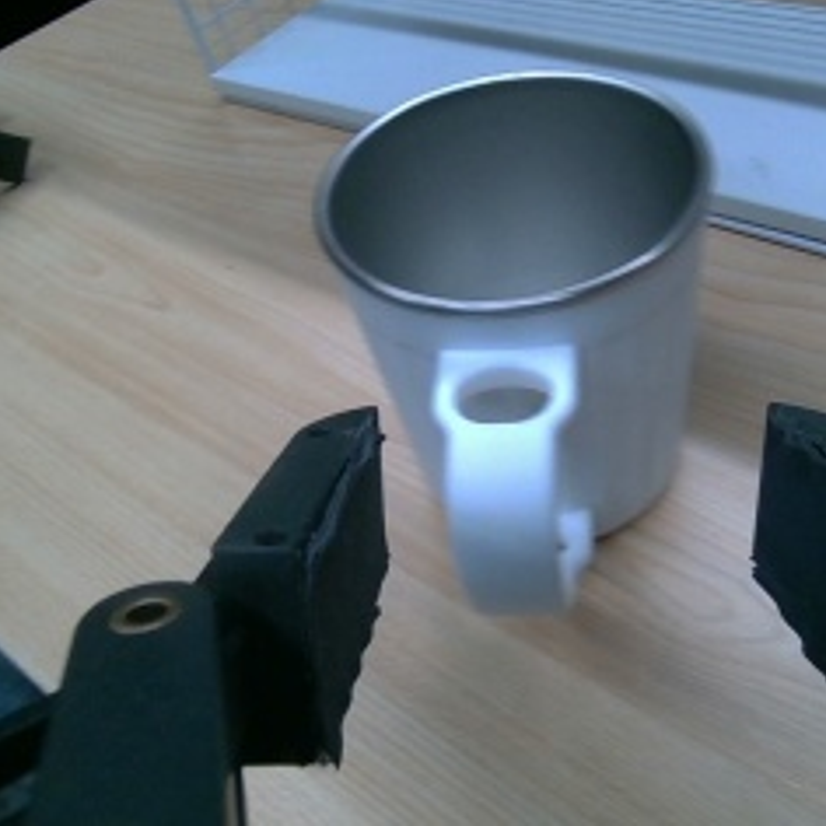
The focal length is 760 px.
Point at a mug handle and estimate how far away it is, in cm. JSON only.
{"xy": [502, 390], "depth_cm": 15.1}
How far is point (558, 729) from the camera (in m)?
0.190
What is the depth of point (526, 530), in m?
0.135
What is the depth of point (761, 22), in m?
0.362
